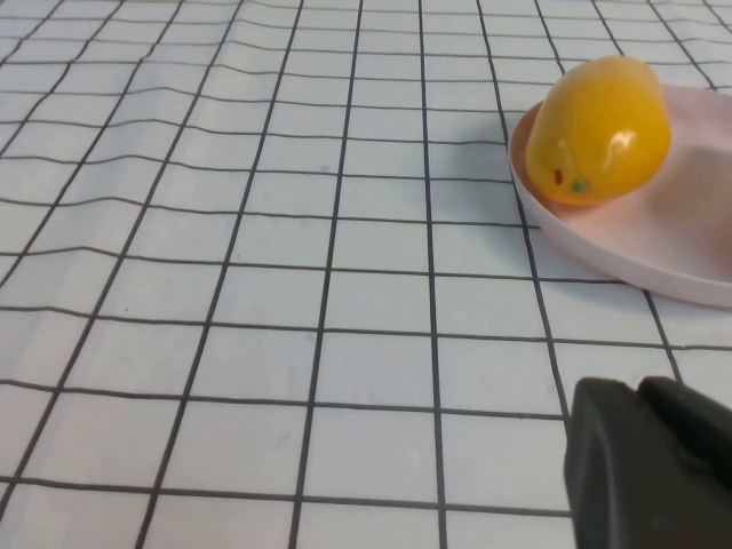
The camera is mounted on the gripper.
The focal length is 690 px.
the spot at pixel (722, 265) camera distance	31.4 centimetres
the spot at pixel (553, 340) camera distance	28.2 centimetres
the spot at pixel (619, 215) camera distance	34.0 centimetres
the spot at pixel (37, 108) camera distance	41.5 centimetres
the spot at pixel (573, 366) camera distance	27.2 centimetres
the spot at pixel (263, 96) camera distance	42.9 centimetres
